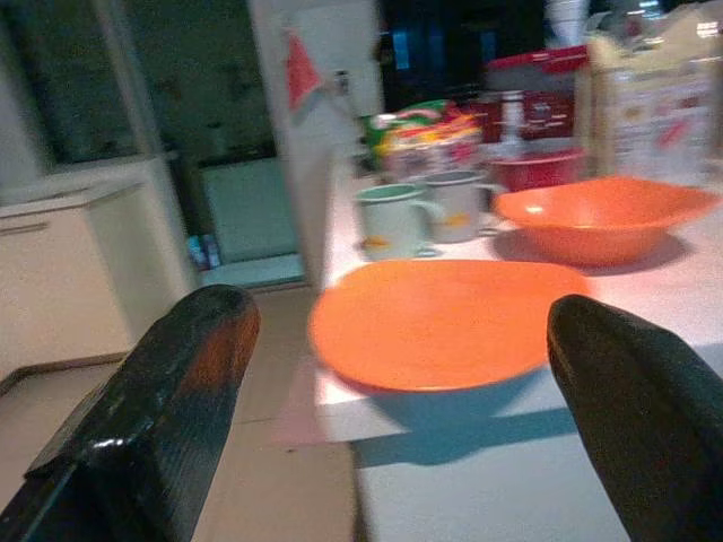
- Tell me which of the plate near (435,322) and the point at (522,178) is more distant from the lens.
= point at (522,178)
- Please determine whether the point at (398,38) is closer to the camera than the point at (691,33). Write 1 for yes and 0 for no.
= 0
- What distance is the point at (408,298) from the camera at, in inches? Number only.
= 16.4
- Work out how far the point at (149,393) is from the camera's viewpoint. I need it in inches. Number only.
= 2.5
